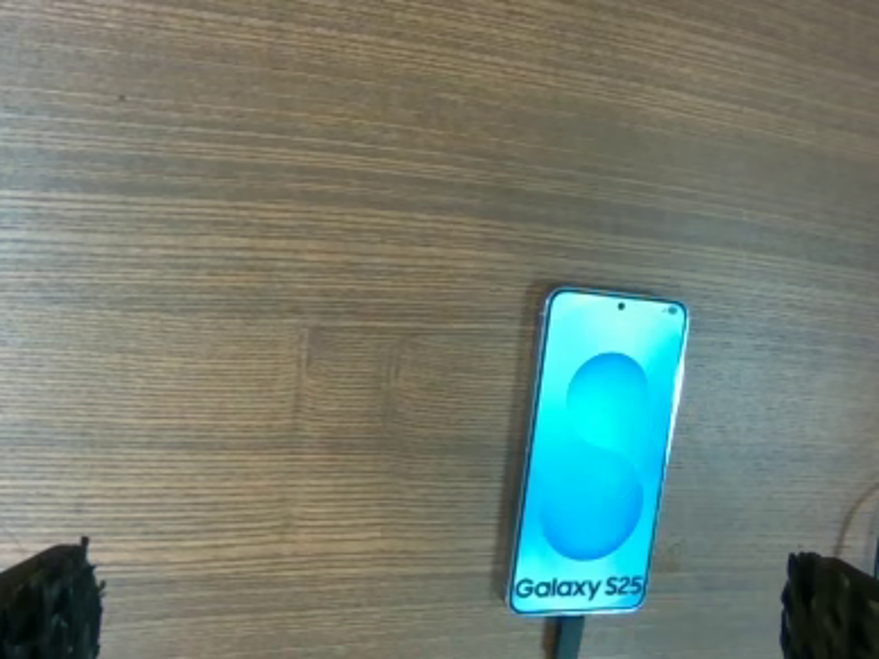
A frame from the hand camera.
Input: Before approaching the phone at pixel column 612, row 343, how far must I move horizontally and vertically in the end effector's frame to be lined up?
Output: 0.069 m right, 0.074 m down
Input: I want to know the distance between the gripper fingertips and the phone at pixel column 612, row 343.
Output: ~0.238 m
